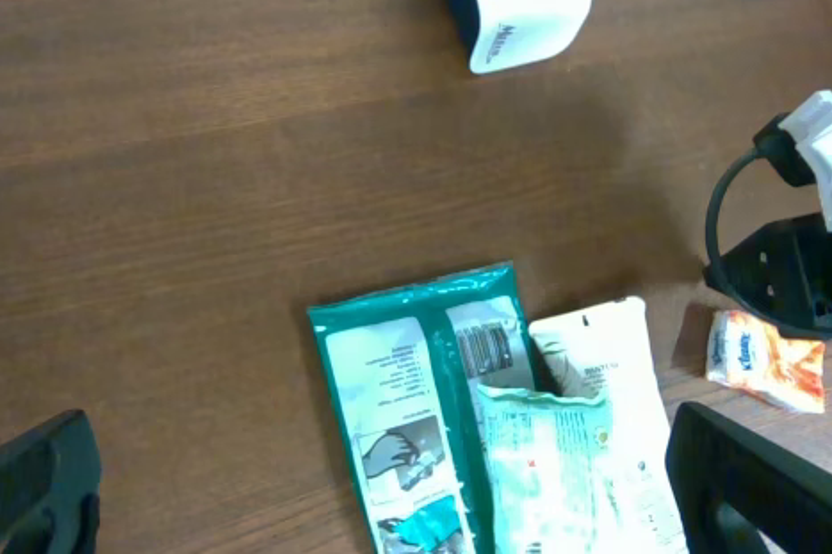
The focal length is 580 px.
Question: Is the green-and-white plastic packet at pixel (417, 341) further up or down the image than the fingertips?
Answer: up

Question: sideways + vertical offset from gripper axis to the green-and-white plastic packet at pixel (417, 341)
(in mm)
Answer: right: 19; down: 147

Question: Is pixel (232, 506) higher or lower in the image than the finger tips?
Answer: lower

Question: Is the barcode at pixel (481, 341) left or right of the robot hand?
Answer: right

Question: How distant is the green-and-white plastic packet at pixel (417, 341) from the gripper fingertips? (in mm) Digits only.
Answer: 271

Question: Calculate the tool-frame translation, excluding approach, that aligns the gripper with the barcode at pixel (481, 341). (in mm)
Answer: right: 62; down: 155

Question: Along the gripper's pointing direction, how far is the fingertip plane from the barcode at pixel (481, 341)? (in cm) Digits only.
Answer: 23.6

